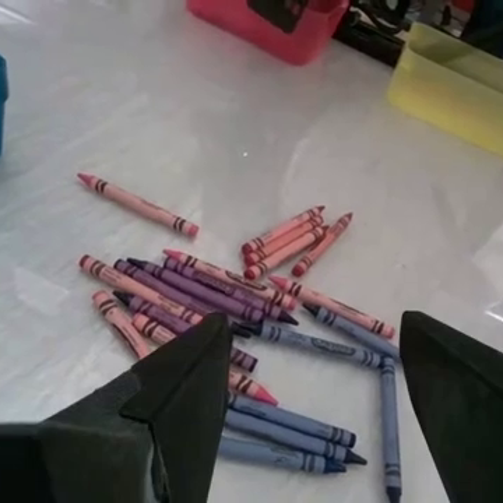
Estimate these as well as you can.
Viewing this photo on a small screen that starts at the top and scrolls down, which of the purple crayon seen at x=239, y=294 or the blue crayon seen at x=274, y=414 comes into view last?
the blue crayon
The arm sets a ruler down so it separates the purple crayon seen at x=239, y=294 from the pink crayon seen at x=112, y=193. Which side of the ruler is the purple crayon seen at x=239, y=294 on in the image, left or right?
right
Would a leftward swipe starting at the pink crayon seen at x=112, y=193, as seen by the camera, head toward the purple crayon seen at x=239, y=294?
no
